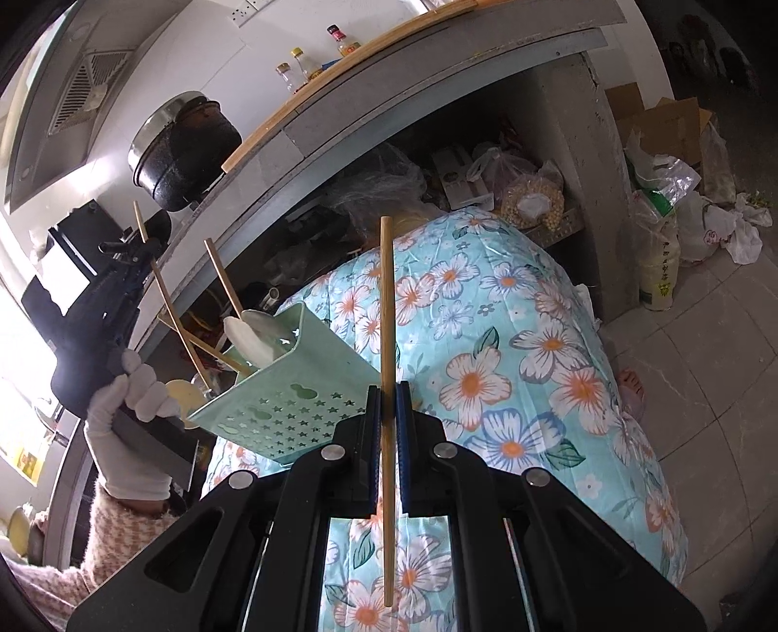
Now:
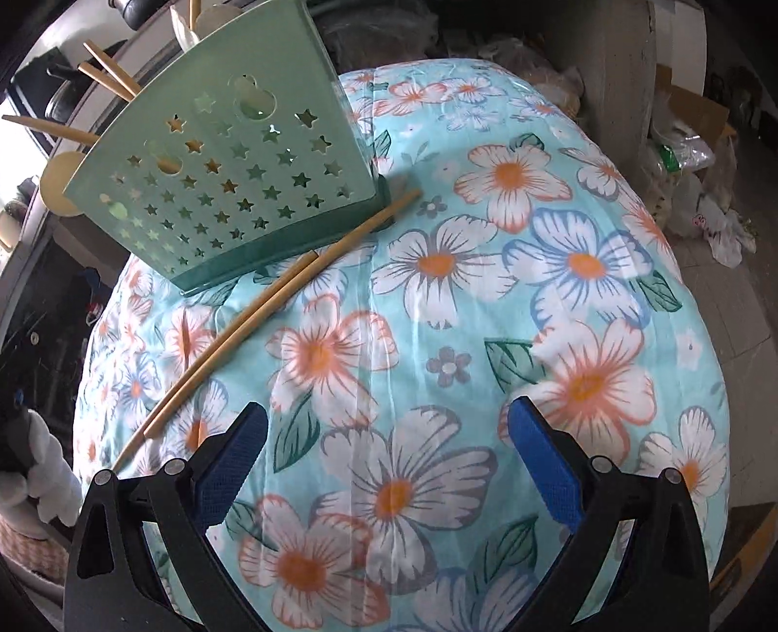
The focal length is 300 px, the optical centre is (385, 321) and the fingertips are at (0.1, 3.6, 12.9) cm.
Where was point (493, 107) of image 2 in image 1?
[468, 298]
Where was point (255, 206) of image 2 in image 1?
[321, 429]
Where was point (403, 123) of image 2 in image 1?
[406, 334]
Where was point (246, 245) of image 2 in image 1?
[321, 445]
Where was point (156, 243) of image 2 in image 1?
[261, 444]
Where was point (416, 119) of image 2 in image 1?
[414, 328]
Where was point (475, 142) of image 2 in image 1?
[451, 352]
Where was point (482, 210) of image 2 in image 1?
[455, 415]
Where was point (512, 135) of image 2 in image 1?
[477, 336]
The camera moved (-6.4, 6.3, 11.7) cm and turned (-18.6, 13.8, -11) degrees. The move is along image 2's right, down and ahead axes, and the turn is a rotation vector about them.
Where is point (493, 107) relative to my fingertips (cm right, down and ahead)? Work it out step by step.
Same point in image 1: (468, 298)
Lens distortion: too large to triangulate
Estimated depth ≈ 19.0 cm
Right of the camera ≈ 9.0 cm
Down from the camera ≈ -17.8 cm
Offset = (right, down, depth) − fingertips = (9.0, -17.8, 19.0) − (0.1, 3.6, 12.9) = (8.9, -21.4, 6.1) cm
Would closing now pinch that exact spot? no
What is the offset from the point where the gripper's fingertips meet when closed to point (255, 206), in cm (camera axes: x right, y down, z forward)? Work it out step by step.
Same point in image 1: (321, 429)
Lens distortion: too large to triangulate
Estimated depth ≈ 15.2 cm
Right of the camera ≈ -7.5 cm
Down from the camera ≈ -6.6 cm
Offset = (right, down, depth) − fingertips = (-7.5, -6.6, 15.2) − (0.1, 3.6, 12.9) = (-7.6, -10.2, 2.3) cm
Would closing now pinch that exact spot? no
